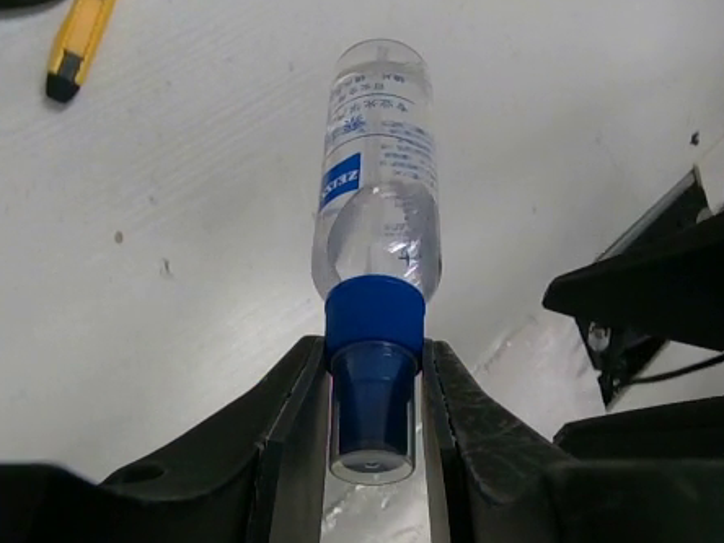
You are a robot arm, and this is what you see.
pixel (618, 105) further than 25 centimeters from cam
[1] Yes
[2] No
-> 1
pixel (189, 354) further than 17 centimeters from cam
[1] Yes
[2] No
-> 1
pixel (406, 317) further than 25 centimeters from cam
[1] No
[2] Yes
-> 1
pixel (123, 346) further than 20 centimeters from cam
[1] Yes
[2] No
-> 1
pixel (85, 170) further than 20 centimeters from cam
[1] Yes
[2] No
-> 1
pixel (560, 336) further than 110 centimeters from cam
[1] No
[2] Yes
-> 1
